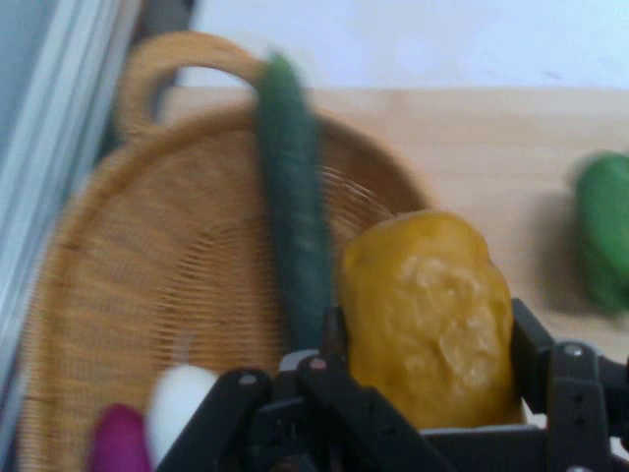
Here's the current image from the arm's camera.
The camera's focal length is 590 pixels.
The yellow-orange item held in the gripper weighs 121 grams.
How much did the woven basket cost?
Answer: Can't tell from the photo.
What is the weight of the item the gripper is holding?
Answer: It weighs 121 grams.
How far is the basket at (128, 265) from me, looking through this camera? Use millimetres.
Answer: Approx. 418 mm
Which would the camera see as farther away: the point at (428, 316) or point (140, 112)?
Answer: Point (140, 112)
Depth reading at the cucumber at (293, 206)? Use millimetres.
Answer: Approx. 364 mm
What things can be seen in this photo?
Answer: There is a woven basket, a long dark green cucumber, a yellow-orange lumpy item in a black gripper, a white object, a purple object and a green vegetable on a light wooden surface.
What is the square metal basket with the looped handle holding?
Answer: The basket isn't square or metal; it's a rounded woven one, and it holds a long green vegetable, a white object and a purple object.
